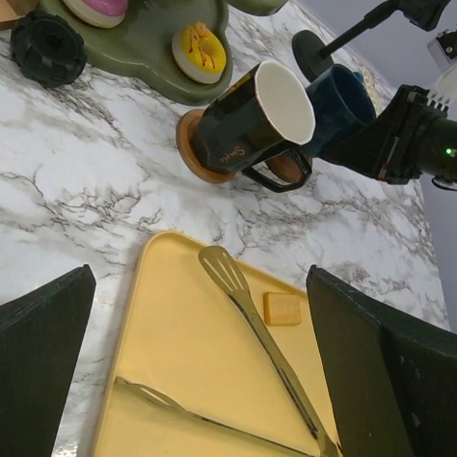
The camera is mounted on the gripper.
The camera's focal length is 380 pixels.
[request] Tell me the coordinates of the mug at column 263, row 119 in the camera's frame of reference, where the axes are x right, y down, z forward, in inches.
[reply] 1.6, -3.8, 12.8
